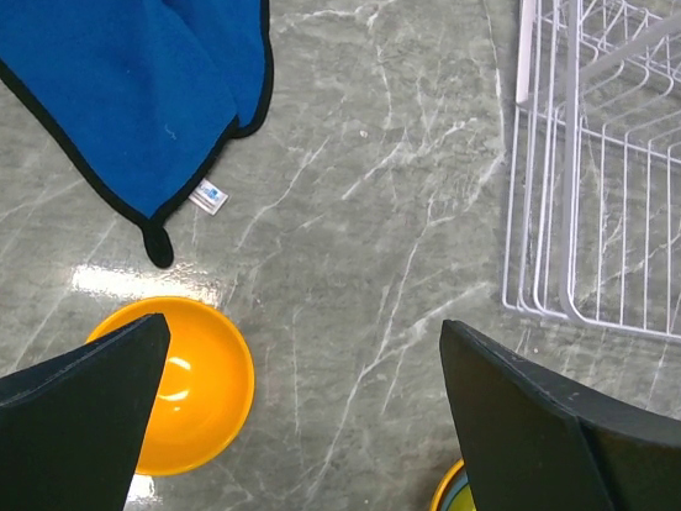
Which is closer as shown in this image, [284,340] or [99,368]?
[99,368]

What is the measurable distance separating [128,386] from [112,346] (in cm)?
1.4

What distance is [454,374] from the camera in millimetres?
133

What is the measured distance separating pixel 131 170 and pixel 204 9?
149 millimetres

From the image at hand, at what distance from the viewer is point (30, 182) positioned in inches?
13.73

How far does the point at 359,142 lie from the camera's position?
0.44 meters

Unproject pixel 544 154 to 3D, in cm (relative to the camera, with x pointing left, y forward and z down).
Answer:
(-20.8, 50.3, -10.2)

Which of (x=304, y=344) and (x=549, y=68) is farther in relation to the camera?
(x=549, y=68)

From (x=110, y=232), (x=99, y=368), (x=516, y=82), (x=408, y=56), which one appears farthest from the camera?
(x=516, y=82)

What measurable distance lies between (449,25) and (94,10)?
33.0cm

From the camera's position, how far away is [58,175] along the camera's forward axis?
35.6 centimetres

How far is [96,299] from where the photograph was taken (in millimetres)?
348

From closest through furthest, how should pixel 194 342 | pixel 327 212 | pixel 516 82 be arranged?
1. pixel 194 342
2. pixel 327 212
3. pixel 516 82

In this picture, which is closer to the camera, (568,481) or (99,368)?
(568,481)

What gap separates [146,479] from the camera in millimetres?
335

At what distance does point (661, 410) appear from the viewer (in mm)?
488

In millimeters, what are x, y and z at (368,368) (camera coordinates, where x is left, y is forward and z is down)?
(-23, 402, 94)

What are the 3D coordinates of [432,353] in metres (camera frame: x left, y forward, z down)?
(-0.080, 0.422, 0.086)

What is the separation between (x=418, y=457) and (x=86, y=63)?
41.6 cm

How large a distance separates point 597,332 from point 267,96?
38.7cm

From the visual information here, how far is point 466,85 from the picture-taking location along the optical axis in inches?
19.28

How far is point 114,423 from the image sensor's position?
0.11 metres

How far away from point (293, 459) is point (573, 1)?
53.8 centimetres
